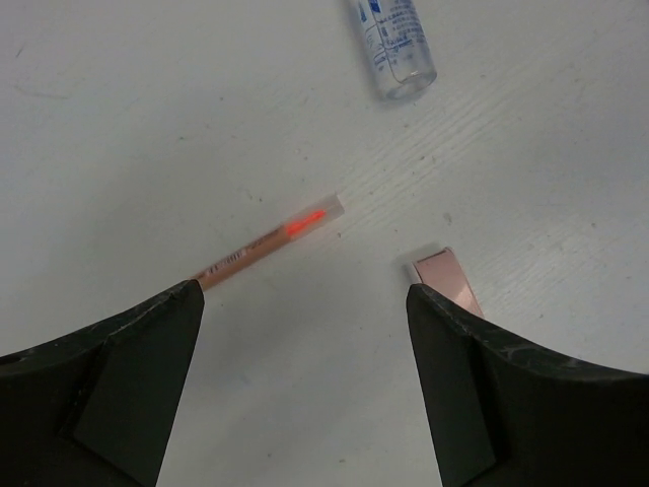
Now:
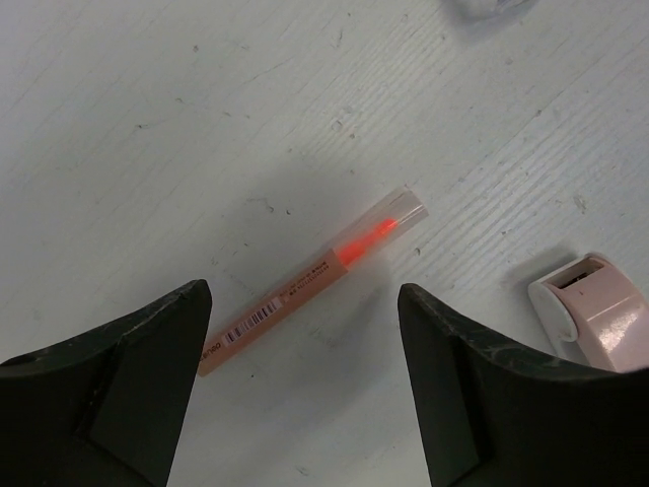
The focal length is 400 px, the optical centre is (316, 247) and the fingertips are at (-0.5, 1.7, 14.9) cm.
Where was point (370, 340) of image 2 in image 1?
[302, 289]
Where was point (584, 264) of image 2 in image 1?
[439, 252]
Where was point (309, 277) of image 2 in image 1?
[266, 240]
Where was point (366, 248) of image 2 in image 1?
[305, 227]
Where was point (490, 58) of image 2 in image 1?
[394, 122]
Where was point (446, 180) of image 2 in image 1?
[361, 192]
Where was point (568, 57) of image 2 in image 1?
[442, 127]
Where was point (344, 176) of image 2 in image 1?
[298, 181]
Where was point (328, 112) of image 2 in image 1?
[293, 142]
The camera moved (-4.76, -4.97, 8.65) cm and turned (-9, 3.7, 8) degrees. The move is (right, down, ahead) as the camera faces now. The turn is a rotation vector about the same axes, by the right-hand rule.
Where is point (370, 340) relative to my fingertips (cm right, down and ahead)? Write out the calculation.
Match in image 1: (302, 289)
Lens distortion: small
Without the rotation = (302, 289) rotated by (9, -3.7, -8) degrees = (278, 230)
Disparity in y = 230 − 340 = -110 px
Pixels from centre = 230 − 247 = -17 px
Depth = (focal length × move down − pixels from centre × move ahead) ÷ disparity = (400 × (-4.97) − (-17) × 8.65) ÷ (-110) = (-1988 − (-147.05)) ÷ (-110) = -1840.95 ÷ (-110) = 16.7 cm
Right of the camera = (x − centre x) × depth ÷ focal length = (370 − 316) × 16.7 ÷ 400 = 2.3 cm
Down from the camera = (y − centre y) × depth ÷ focal length = (340 − 247) × 16.7 ÷ 400 = 3.9 cm
From the fingertips = (right, down, depth) − fingertips = (2.3, 3.9, 16.7) − (-0.5, 1.7, 14.9) = (2.8, 2.2, 1.8) cm
Between the fingers? no
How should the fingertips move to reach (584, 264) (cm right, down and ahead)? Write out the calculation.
Match in image 1: (439, 252)
Lens distortion: small
Without the rotation = (439, 252) rotated by (9, -3.7, -8) degrees = (408, 174)
Disparity in x = 408 − 584 = -176 px
Pixels from centre = 408 − 316 = 92 px
Depth = (focal length × move right − pixels from centre × move ahead) ÷ disparity = (400 × (-4.76) − 92 × 8.65) ÷ (-176) = (-1904 − 795.8) ÷ (-176) = -2699.8 ÷ (-176) = 15.3 cm
Right of the camera ≈ 10.4 cm
Down from the camera ≈ 0.7 cm
From the fingertips = (right, down, depth) − fingertips = (10.4, 0.7, 15.3) − (-0.5, 1.7, 14.9) = (10.9, -1.0, 0.4) cm
Between the fingers? no
